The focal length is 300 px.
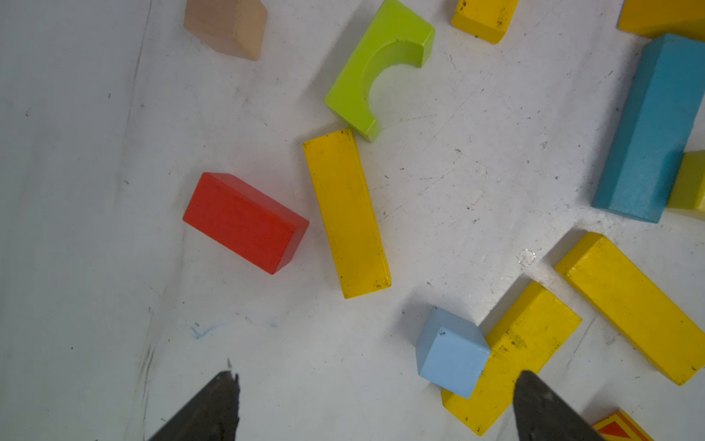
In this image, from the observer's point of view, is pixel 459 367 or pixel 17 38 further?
pixel 17 38

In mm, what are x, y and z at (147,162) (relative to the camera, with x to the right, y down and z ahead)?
(-132, -35, 204)

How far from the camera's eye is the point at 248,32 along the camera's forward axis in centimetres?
17.1

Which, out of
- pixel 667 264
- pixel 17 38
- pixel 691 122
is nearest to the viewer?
pixel 691 122

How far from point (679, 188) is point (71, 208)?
1.203ft

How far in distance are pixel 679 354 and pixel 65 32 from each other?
41.1 centimetres

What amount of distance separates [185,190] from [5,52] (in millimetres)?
142

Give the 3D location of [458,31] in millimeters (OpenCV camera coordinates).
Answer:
(63, -104, 173)

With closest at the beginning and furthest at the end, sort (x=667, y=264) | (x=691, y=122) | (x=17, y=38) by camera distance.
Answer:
(x=691, y=122) < (x=667, y=264) < (x=17, y=38)

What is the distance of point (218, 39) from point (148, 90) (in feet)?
0.221

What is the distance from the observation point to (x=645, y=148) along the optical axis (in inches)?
6.11

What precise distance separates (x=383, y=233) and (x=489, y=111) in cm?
9.4

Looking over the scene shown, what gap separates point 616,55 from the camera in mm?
165

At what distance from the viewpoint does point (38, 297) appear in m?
0.224

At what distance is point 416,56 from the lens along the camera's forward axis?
0.165 m

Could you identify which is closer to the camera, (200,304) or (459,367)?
(459,367)

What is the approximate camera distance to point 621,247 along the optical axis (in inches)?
6.91

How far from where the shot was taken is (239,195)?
17.0cm

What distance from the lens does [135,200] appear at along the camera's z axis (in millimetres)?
208

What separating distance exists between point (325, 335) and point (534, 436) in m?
0.142

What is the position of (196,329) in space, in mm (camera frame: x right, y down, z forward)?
(-105, 69, 214)

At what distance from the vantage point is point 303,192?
0.195m
